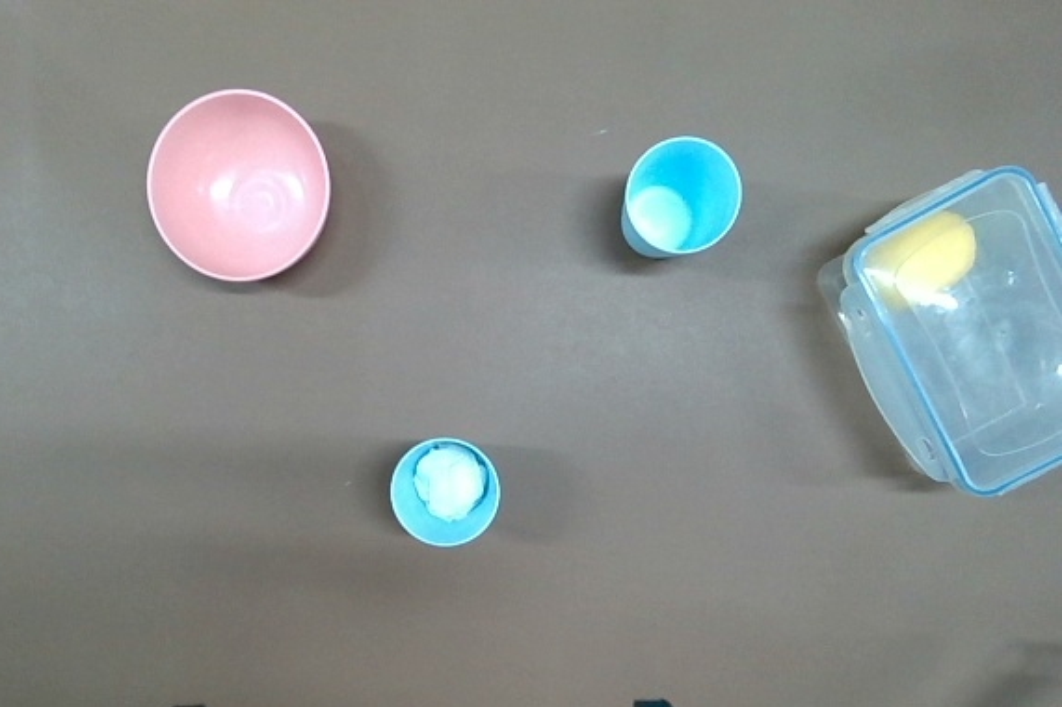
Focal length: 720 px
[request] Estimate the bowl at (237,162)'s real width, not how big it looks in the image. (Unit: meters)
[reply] It's about 0.133 m across.
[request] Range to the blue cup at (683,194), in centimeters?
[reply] Roughly 54.5 cm from the viewpoint.
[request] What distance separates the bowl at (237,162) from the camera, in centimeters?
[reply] Estimated at 55.0 cm.
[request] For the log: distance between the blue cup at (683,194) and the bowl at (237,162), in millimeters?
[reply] It comes to 342 mm.
